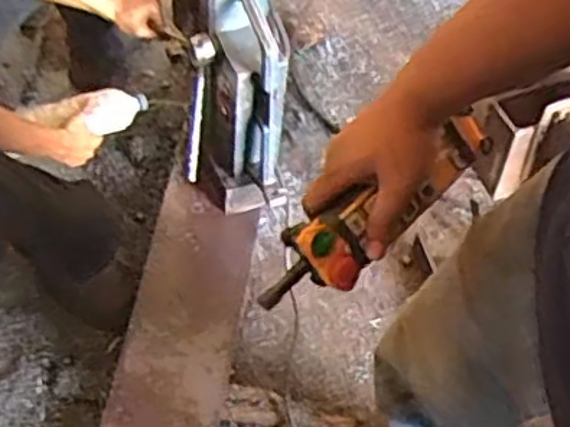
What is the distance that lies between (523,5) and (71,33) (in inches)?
60.08

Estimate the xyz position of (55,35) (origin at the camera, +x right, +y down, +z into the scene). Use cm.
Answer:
(-60.1, -46.7, 212.5)

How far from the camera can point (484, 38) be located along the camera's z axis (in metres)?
0.56

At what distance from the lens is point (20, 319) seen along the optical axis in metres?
1.56

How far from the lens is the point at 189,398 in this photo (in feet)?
4.62

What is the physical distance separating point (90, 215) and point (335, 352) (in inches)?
22.66

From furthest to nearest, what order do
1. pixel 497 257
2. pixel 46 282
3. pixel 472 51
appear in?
1. pixel 46 282
2. pixel 497 257
3. pixel 472 51

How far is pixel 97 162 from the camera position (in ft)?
5.64

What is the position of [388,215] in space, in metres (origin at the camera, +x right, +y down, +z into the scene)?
(0.081, 0.002, 0.632)

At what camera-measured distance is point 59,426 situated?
1.43 meters

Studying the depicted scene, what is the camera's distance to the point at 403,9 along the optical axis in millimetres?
2127

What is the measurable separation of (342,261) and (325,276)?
1.9cm

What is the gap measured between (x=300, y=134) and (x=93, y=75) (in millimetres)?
542

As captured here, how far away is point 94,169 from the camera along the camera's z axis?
172.1 centimetres

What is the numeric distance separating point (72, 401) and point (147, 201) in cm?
47.4

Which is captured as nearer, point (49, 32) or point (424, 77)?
point (424, 77)

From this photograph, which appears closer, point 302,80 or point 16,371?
point 16,371

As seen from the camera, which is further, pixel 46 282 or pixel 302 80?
pixel 302 80

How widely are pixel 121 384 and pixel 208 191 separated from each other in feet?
1.34

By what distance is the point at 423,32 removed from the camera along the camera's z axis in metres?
2.08

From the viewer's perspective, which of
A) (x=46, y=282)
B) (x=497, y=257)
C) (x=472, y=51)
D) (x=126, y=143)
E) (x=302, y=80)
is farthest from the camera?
(x=302, y=80)

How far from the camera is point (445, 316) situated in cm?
79.8

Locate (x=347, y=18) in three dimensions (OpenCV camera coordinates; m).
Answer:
(0.161, -0.506, 2.101)
